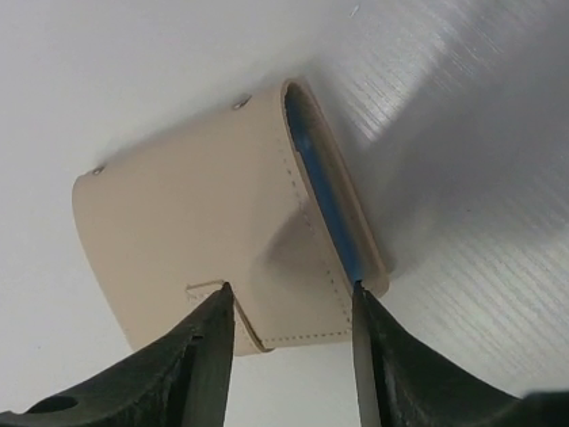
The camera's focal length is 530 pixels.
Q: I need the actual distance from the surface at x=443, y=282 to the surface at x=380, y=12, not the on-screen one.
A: Around 8.1cm.
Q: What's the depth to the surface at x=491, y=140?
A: Close to 13.7cm.
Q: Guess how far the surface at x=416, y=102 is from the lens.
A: Depth: 14.2cm.
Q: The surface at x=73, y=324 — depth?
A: About 26.8cm.
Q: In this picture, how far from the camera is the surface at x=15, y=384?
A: That's 32.8cm.
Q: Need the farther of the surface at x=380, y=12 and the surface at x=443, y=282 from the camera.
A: The surface at x=443, y=282 is further away.
